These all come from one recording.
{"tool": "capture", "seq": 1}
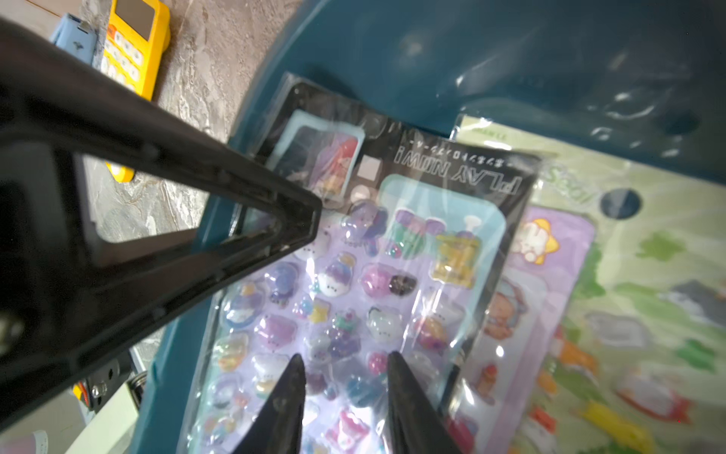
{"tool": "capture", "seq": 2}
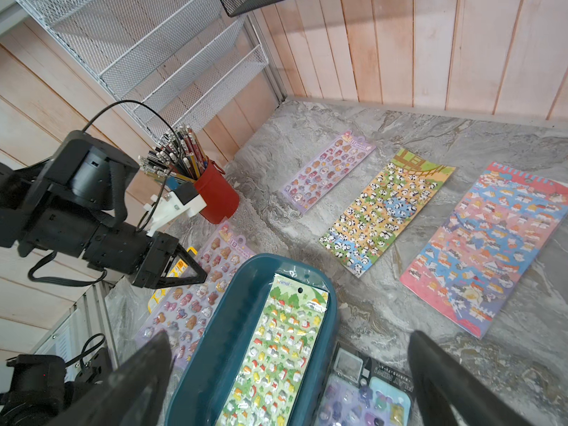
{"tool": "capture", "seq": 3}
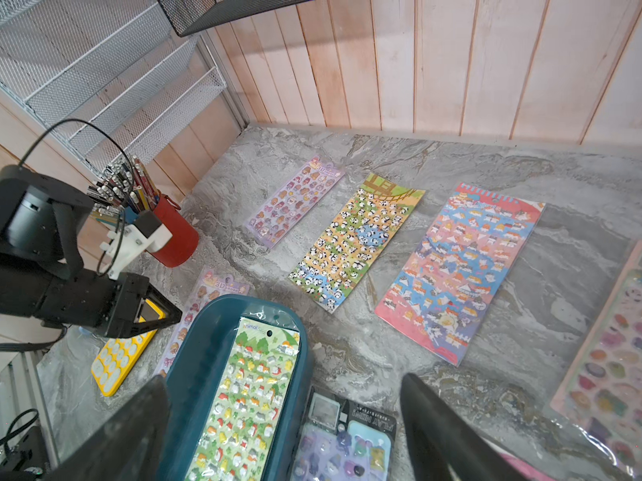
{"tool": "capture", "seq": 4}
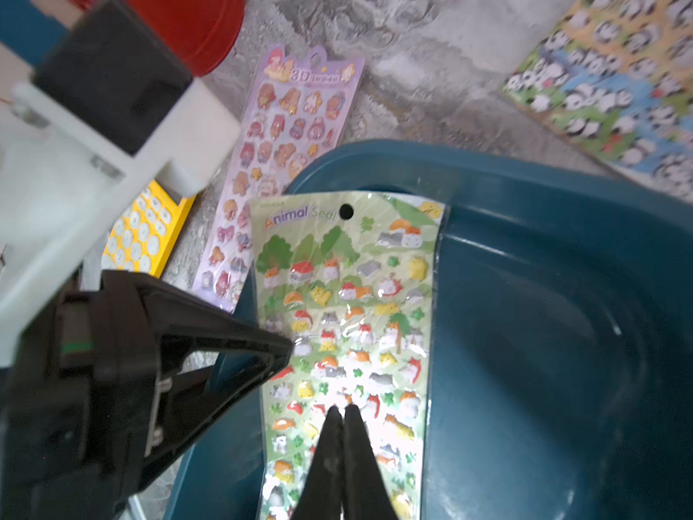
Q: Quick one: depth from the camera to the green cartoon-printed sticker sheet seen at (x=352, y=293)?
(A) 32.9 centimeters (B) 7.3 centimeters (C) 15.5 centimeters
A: (C) 15.5 centimeters
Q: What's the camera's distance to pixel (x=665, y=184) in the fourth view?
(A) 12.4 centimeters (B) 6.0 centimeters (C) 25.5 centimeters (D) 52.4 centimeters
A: (A) 12.4 centimeters
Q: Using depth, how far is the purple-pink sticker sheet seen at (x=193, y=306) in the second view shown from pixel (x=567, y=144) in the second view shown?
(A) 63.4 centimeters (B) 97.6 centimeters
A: (A) 63.4 centimeters
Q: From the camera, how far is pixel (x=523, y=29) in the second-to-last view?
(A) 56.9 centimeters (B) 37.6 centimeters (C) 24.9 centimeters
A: (B) 37.6 centimeters
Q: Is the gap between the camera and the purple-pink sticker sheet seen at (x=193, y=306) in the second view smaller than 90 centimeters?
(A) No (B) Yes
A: (B) Yes
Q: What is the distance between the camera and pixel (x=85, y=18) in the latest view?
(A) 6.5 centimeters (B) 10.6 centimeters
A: (A) 6.5 centimeters
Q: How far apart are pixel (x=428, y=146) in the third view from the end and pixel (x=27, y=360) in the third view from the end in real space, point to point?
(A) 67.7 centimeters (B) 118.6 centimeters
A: (A) 67.7 centimeters
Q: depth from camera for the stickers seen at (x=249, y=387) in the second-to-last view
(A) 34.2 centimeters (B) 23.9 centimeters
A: (A) 34.2 centimeters
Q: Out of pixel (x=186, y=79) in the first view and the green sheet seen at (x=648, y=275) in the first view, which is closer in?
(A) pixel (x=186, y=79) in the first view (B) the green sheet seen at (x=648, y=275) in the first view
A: (B) the green sheet seen at (x=648, y=275) in the first view
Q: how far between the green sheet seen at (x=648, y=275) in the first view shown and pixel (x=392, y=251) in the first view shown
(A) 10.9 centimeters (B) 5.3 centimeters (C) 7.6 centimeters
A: (C) 7.6 centimeters
